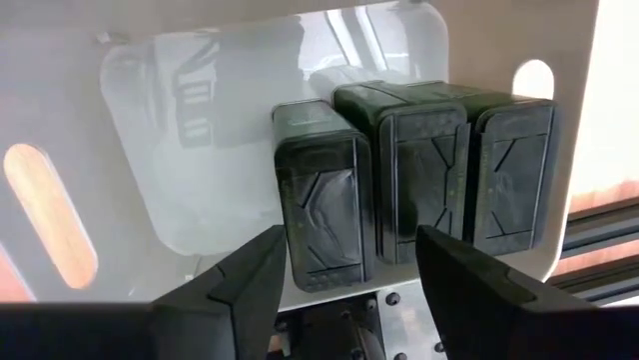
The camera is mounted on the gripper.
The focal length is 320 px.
Ranking the point at 274,203 and the point at 209,32 by depth, the farther comes out as the point at 274,203.
Seen from the camera, the point at 625,130 lies at a depth of 21.4cm.
From the lens, the point at 393,220 is about 11.0cm away.
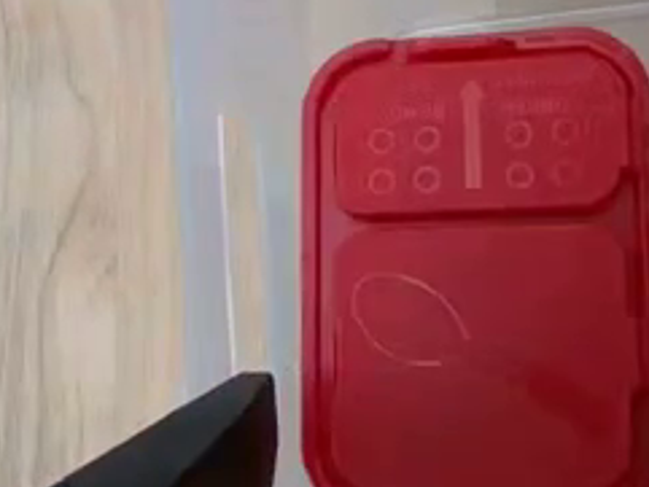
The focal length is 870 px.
Ranking the point at 284,44 and the point at 362,482 by depth, the farther comes out as the point at 284,44.
Seen from the camera, the point at 289,79 lies at a depth of 21.1cm.
From the lens, the point at 356,200 is about 11.3cm away.
